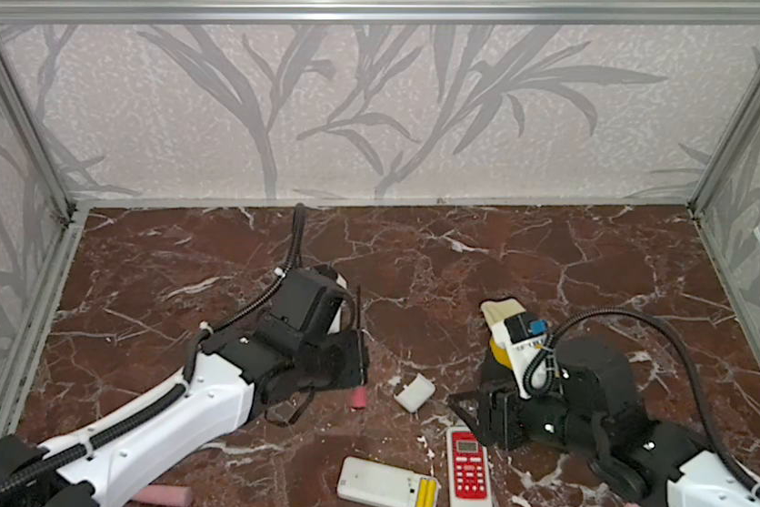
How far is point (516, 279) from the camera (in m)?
1.14
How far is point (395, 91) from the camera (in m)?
1.11
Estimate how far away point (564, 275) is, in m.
1.15
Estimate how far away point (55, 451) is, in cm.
47.0
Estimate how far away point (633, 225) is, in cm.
122.0
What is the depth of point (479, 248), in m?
1.19
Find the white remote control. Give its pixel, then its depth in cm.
(415, 395), 100.2 cm
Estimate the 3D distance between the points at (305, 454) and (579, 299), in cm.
52.5
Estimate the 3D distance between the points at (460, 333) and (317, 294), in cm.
46.5
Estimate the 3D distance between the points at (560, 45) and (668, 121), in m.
0.27
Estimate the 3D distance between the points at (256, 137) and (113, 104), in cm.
24.4
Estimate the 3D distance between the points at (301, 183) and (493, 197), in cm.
36.9
